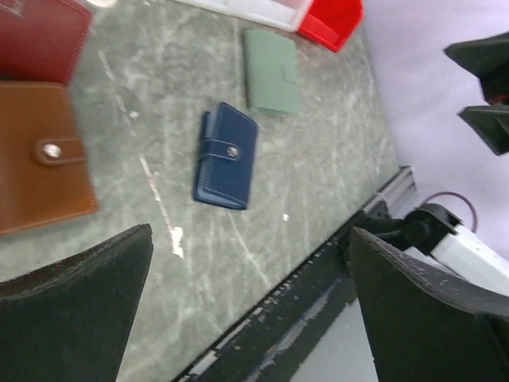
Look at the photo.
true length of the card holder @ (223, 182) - 11.1 centimeters
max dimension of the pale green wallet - 10.9 centimeters
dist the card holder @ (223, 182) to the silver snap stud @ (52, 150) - 16.6 centimeters
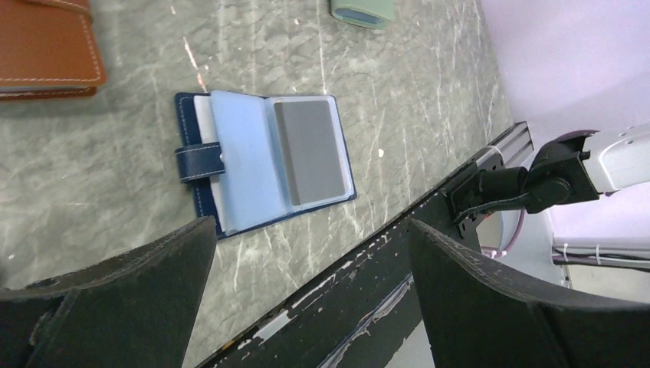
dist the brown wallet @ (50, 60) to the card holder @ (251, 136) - 11.7 centimeters
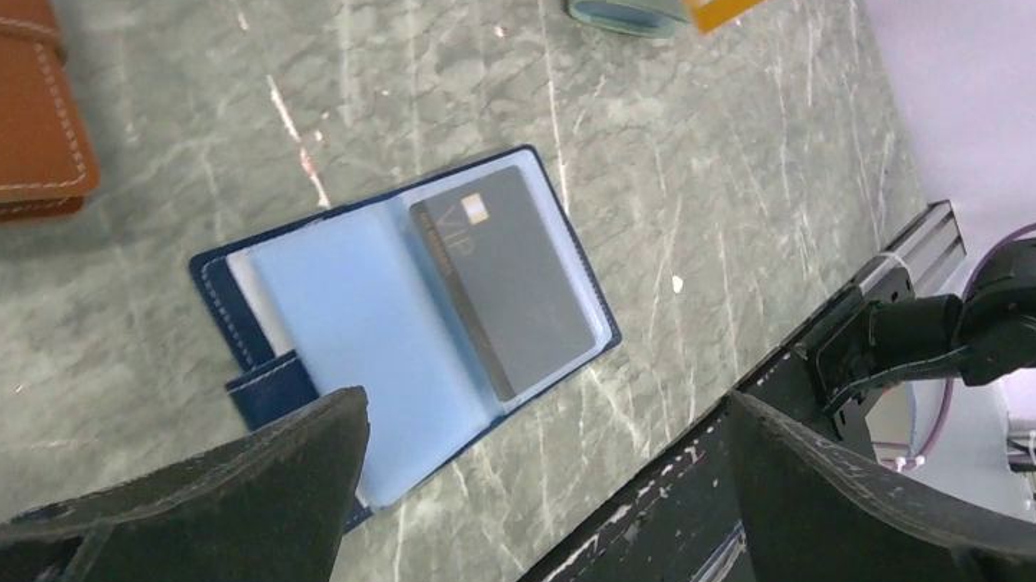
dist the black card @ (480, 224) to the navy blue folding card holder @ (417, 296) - 4.1 centimeters
